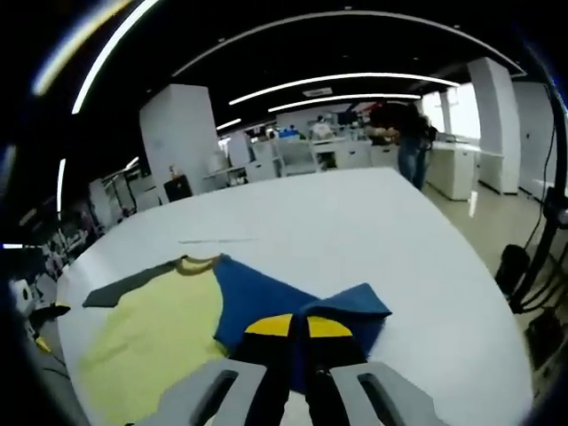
Estimate the distance from the camera to the blue sleeve located at (266, 301). ~24.4 cm
Estimate the distance from the camera to pixel (284, 114). ~578.5 cm
Estimate the distance from the camera to pixel (304, 173). ~226.9 cm
Estimate the distance from the camera to pixel (272, 324). ~9.3 cm
Estimate the distance from the camera to pixel (367, 187). ~59.8 cm
Estimate the distance from the camera to pixel (438, 295). ~18.2 cm
